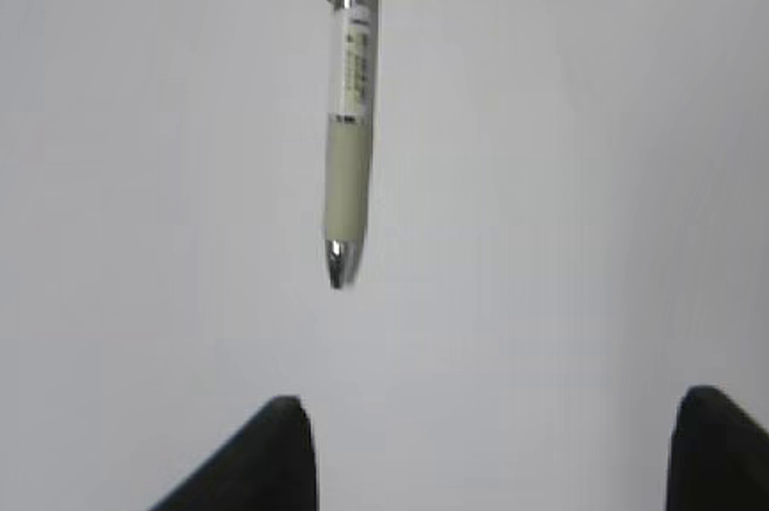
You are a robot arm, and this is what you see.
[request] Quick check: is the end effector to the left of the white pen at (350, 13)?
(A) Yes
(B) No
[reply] (B) No
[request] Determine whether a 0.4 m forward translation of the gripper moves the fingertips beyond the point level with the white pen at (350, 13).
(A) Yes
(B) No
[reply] (A) Yes
